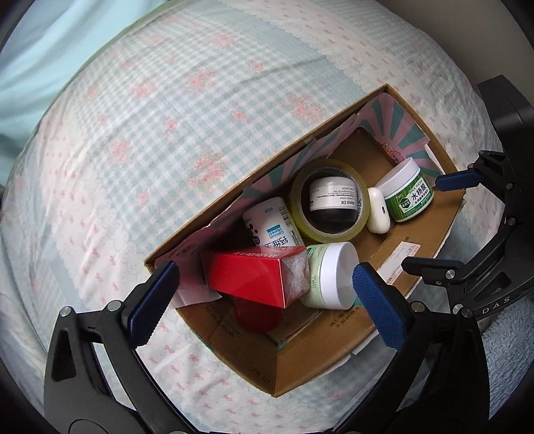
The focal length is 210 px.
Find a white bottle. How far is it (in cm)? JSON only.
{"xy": [270, 230], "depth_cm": 20.2}
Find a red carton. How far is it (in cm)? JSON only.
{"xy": [257, 277], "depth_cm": 15.7}
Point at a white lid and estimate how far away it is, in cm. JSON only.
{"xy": [330, 277], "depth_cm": 16.3}
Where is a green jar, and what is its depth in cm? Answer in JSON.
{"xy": [407, 195], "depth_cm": 19.9}
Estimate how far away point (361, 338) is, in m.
0.138
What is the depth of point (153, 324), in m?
0.074
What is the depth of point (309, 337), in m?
0.189
